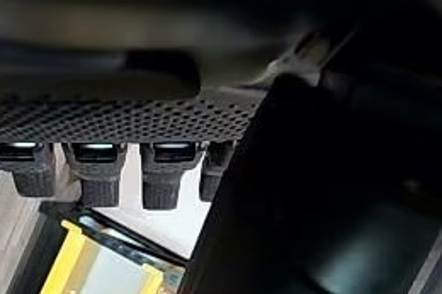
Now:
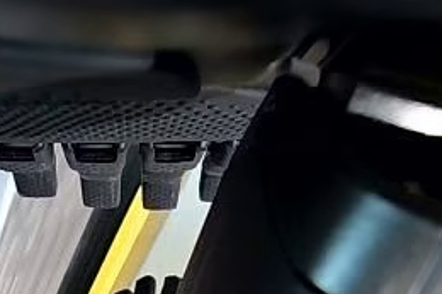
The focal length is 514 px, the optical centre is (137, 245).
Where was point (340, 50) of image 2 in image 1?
on the gripper
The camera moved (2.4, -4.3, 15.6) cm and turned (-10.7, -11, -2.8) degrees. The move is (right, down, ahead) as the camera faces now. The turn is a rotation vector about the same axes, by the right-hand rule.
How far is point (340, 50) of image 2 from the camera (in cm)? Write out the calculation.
Match in image 1: it moves with the camera, so can't triangulate
Depth by eye: about 5.3 cm
